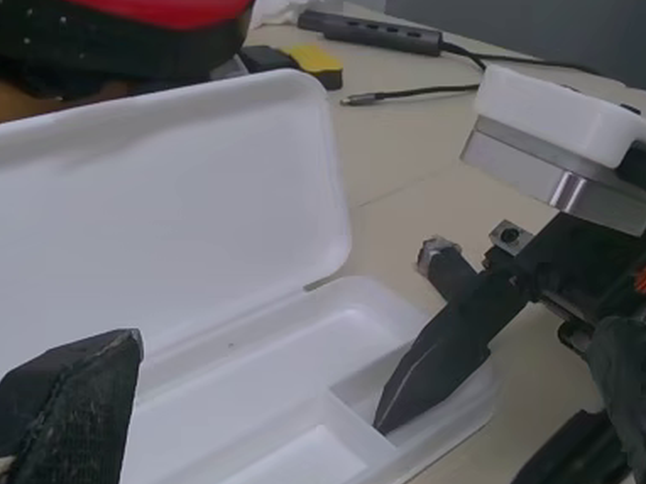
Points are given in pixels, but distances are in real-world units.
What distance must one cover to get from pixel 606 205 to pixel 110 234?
0.551 feet

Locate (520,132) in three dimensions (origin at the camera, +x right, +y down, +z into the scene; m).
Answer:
(0.051, -0.028, 0.176)

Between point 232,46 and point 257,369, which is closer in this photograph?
point 257,369

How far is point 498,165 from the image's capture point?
6.98 inches

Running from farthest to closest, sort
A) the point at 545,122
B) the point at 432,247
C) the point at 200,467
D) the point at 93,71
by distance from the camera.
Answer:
the point at 93,71 > the point at 432,247 > the point at 200,467 > the point at 545,122

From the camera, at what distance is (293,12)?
2.605 ft

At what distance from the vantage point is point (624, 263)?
20.0 cm

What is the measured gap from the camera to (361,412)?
24.5 cm

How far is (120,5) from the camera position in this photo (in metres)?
0.445

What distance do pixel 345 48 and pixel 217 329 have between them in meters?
0.507

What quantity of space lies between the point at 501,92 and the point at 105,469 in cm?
13.1

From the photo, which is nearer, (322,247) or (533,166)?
(533,166)

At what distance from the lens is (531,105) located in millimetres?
163

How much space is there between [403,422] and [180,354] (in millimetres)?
96

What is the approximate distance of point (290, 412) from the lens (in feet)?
0.808

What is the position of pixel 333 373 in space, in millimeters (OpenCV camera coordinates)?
(4, 53, 267)

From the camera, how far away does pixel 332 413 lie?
0.245m
